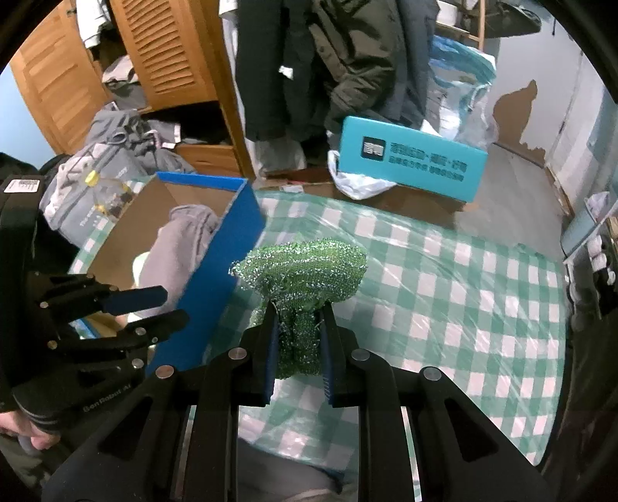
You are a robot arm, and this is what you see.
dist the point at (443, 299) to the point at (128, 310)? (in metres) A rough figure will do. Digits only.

0.40

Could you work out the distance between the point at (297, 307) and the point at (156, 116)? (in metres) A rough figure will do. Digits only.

1.21

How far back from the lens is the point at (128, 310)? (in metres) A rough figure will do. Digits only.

0.15

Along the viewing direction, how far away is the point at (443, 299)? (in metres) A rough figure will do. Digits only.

0.32

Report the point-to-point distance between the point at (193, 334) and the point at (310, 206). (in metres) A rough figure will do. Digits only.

0.28

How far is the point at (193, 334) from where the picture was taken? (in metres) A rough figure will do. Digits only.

0.27

